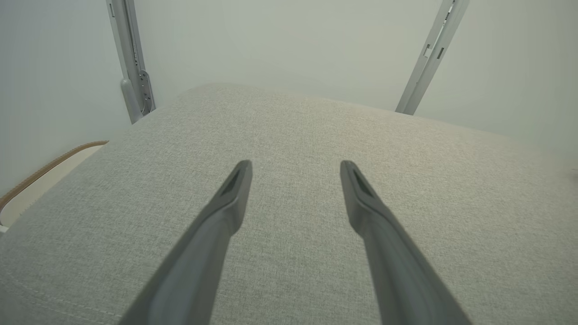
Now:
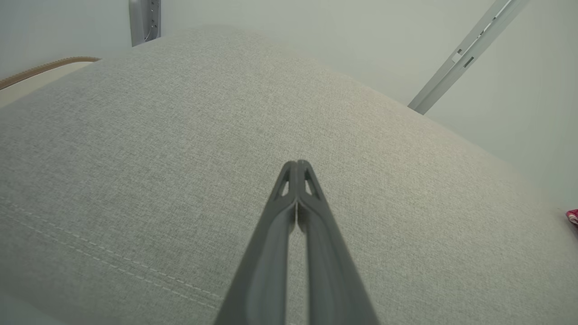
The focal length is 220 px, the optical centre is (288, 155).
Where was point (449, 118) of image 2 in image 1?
[440, 108]
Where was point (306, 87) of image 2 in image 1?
[287, 122]
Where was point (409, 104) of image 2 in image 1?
[396, 109]
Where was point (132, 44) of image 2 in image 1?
[131, 120]
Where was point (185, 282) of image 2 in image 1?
out of view
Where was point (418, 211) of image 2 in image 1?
[418, 213]
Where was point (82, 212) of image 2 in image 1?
[105, 289]
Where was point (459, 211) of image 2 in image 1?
[462, 202]
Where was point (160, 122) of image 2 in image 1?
[160, 190]
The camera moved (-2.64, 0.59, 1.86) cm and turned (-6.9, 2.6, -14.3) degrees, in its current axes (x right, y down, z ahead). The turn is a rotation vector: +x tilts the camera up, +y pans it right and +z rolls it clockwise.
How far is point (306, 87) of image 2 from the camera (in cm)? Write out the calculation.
Match in image 1: (287, 122)
Lens distortion: small
With the camera's turn undone = (287, 122) rotated by (6.9, -2.6, 14.3) degrees = (289, 94)
Parallax in x = 289 − 306 = -17 px
Pixels from centre = 289 − 288 = 1 px
Depth = (focal length × move right − pixels from centre × move ahead) / parallax = (220 × (-2.64) − 1 × 1.86) / (-17) = (-580.8 − 1.86) / (-17) = -582.66 / (-17) = 34.3 cm
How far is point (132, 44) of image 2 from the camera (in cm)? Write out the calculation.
Match in image 1: (131, 120)
Lens distortion: small
With the camera's turn undone = (131, 120) rotated by (6.9, -2.6, 14.3) degrees = (127, 48)
Parallax in x = 127 − 132 = -5 px, too small to triangulate
Depth ≈ 69.5 cm
